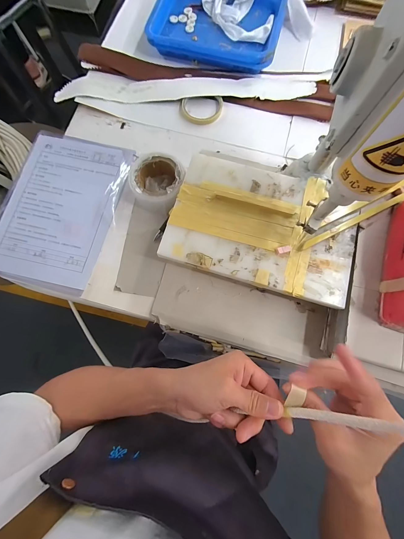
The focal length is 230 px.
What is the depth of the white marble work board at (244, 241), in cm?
37.6
